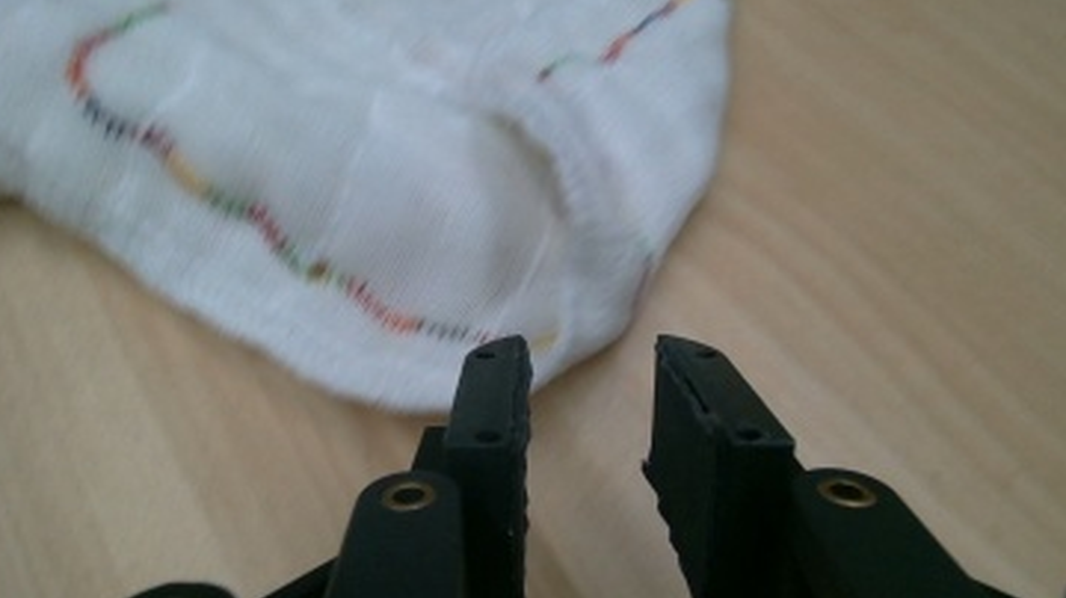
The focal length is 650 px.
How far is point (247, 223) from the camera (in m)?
0.160
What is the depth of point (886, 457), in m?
0.154
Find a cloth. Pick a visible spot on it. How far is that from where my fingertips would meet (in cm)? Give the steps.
Where the fingertips would meet: at (588, 380), depth ≈ 11.2 cm
Cloth: at (389, 170), depth ≈ 15.7 cm
Ahead = object depth - fingertip depth = 15.7 - 11.2 = 4.5 cm
Right of the fingertips ≈ -4.5 cm
Down from the fingertips ≈ -4.9 cm
Total distance = sqrt(ahead^2 + right^2 + down^2) = sqrt(4.5^2 + (-4.5)^2 + (-4.9)^2) = 8.0 cm
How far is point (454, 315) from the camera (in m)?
0.158
